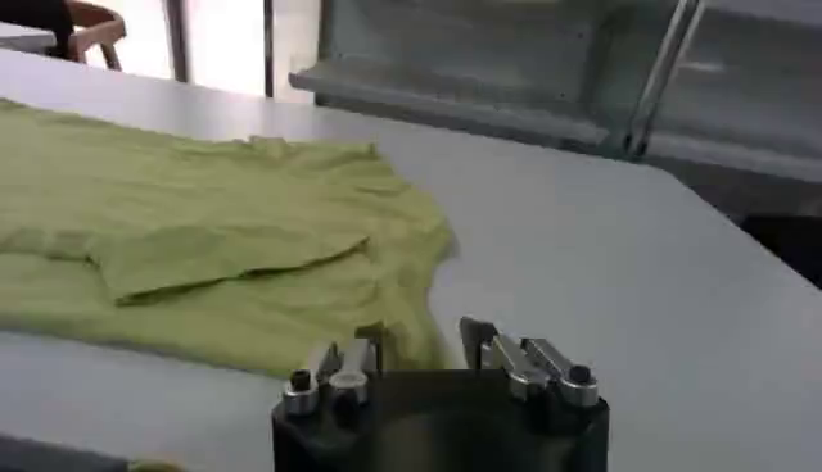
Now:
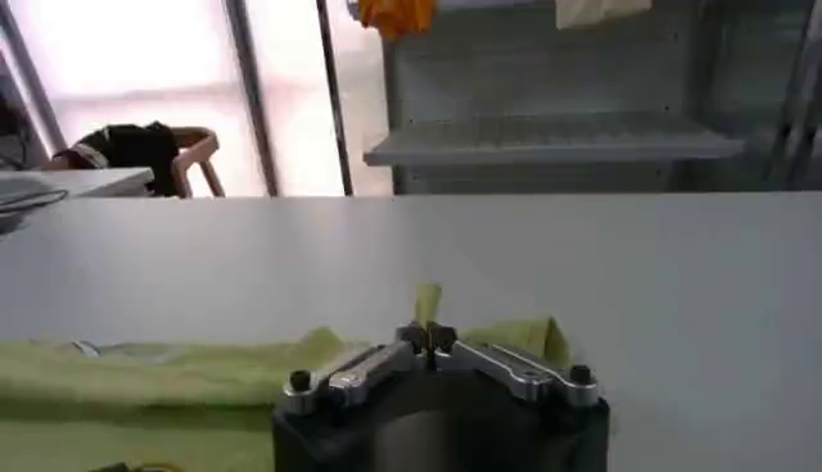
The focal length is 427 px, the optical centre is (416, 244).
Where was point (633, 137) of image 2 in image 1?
[529, 112]
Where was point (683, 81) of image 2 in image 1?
[579, 75]
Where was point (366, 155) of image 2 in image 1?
[292, 76]
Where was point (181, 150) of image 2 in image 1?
[77, 28]
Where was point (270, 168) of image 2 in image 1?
[183, 73]
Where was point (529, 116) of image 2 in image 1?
[449, 75]
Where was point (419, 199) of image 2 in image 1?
[341, 114]
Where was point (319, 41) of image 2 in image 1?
out of view
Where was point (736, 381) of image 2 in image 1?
[519, 236]
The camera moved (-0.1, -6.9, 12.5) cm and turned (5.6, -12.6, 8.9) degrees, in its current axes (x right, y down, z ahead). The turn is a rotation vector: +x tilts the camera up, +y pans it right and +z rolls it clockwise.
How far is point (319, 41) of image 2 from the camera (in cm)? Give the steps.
Same point in image 1: out of view, so can't triangulate
Depth by eye ~ 165.8 cm
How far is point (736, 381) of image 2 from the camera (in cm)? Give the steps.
Same point in image 1: (519, 236)
Lens distortion: small
With the camera's turn undone = (519, 236) rotated by (-5.6, 12.6, -8.9) degrees = (626, 254)
Disparity in y = 254 - 381 = -127 px
Pixels from centre = 254 - 244 = 10 px
Depth = (focal length * move down - pixels from centre * move ahead) / disparity = (427 * (-6.9) - 10 * 12.5) / (-127) = (-2946.3 - 125) / (-127) = -3071.3 / (-127) = 24.2 cm
